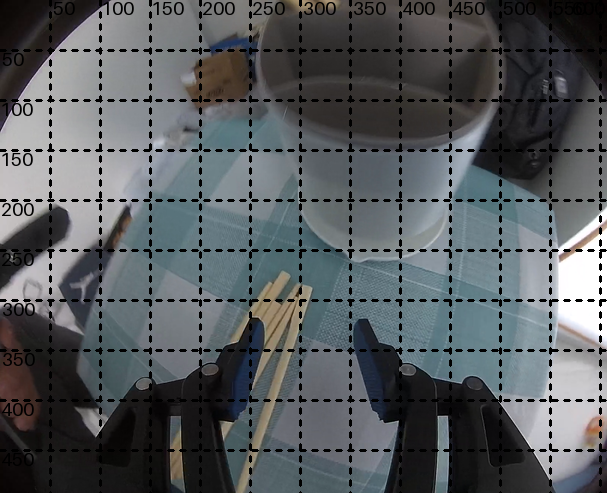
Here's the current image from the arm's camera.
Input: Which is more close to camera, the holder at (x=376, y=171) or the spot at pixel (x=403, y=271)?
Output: holder at (x=376, y=171)
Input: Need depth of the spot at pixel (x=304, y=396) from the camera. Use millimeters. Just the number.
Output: 122
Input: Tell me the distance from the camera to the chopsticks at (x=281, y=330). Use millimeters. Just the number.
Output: 139
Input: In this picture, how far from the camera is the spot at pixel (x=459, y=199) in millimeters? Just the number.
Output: 159
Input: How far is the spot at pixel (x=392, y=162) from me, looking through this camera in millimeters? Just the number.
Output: 68
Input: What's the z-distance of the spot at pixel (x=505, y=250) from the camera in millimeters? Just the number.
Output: 136
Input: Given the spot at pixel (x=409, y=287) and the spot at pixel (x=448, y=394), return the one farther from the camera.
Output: spot at pixel (x=409, y=287)
